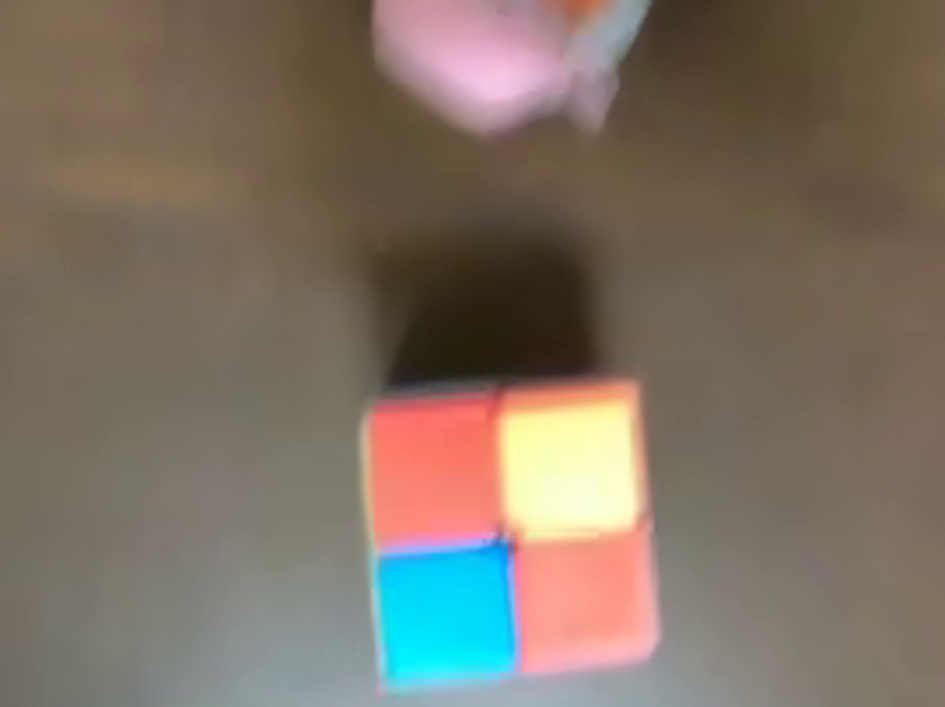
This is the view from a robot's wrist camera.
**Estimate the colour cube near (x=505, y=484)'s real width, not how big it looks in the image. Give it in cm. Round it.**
approx. 5 cm

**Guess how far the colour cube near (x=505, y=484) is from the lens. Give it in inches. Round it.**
approx. 8 in

